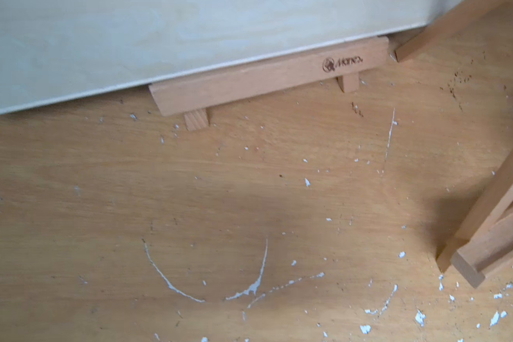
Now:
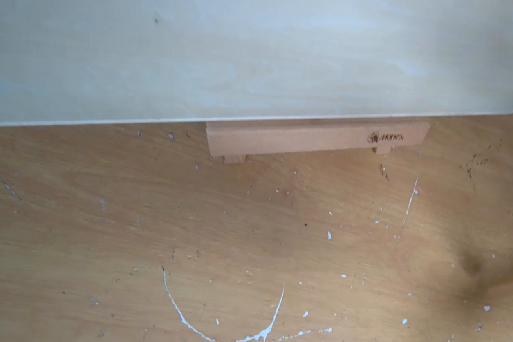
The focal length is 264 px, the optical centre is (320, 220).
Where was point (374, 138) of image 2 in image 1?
[330, 66]
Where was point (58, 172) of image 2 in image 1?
[32, 169]
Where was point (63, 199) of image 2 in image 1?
[40, 193]
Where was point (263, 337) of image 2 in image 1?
[253, 291]
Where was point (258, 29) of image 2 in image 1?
out of view
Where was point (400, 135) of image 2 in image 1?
[358, 57]
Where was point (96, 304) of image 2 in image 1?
[85, 283]
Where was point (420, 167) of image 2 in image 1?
[396, 97]
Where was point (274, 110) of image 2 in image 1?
[218, 57]
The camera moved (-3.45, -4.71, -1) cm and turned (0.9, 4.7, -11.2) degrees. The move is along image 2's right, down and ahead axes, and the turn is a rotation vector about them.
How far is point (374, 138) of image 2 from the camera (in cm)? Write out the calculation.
Match in image 1: (330, 66)
Lens distortion: small, but non-square pixels can throw off triangulation
Depth: about 23.3 cm
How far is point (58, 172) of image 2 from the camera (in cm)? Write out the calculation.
Match in image 1: (32, 169)
Lens distortion: small
Without the rotation = (32, 169) rotated by (-0.9, -4.7, 11.2) degrees = (-1, 106)
Parallax in y = 106 - 172 = -66 px
Pixels from centre = 106 - 220 = -114 px
Depth = (focal length * move down - pixels from centre * move ahead) / parallax = (264 * (-4.71) - (-114) * (-1)) / (-66) = (-1243.44 - 114) / (-66) = -1357.44 / (-66) = 20.6 cm
